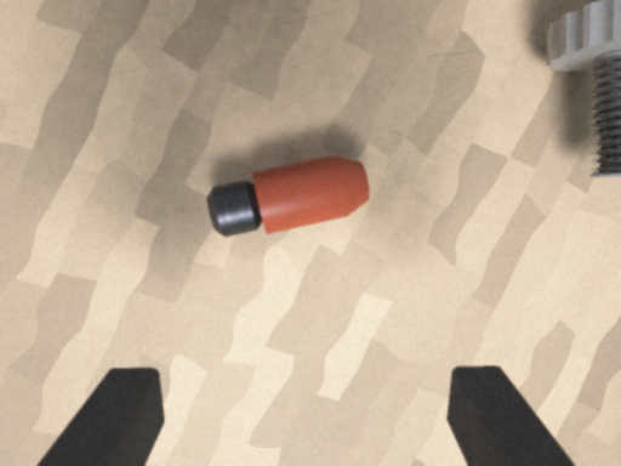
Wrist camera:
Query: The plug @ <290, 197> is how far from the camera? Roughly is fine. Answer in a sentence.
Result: Along the camera's viewing axis, the plug @ <290, 197> is 11 centimeters out.
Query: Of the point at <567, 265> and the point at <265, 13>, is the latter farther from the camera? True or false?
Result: false
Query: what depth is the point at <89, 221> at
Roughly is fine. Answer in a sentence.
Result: The z-distance from the camera to the point at <89, 221> is 13 centimeters.
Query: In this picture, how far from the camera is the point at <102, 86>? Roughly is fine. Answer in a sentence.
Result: Looking through the camera, the point at <102, 86> is about 12 centimeters away.
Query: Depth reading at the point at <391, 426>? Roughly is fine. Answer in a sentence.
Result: The z-distance from the camera to the point at <391, 426> is 14 centimeters.
